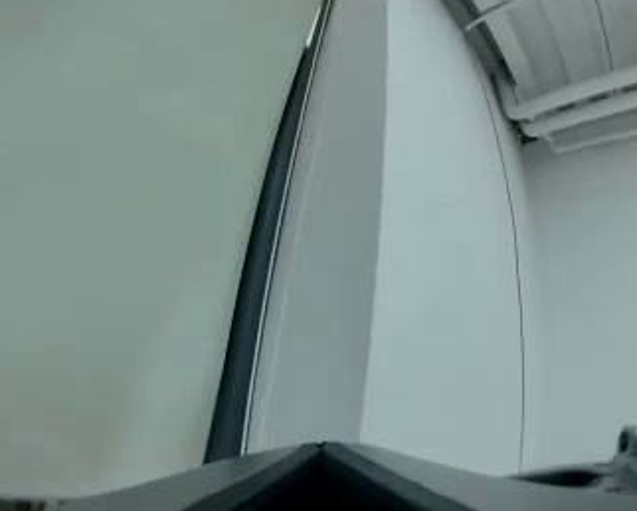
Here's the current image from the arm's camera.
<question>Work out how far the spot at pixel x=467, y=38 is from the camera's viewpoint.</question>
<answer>The spot at pixel x=467, y=38 sits about 51.1 in away.</answer>
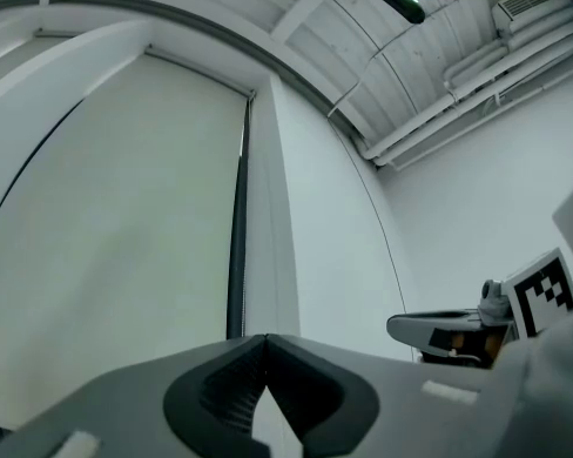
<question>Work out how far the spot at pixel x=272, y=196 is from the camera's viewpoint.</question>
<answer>The spot at pixel x=272, y=196 sits about 20.5 in away.</answer>
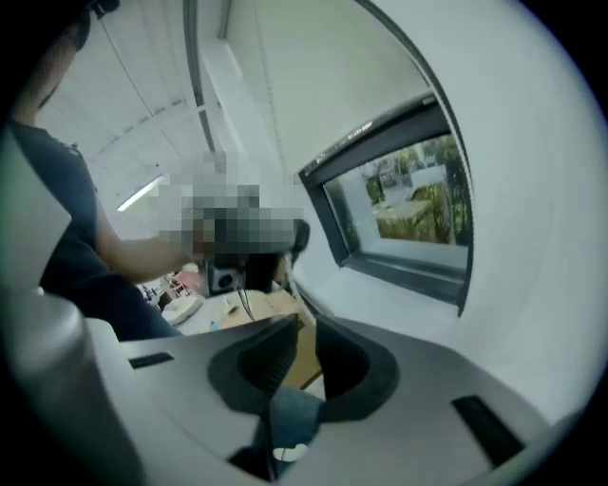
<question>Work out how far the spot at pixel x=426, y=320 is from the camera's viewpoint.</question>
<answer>The spot at pixel x=426, y=320 sits about 15.9 in away.</answer>
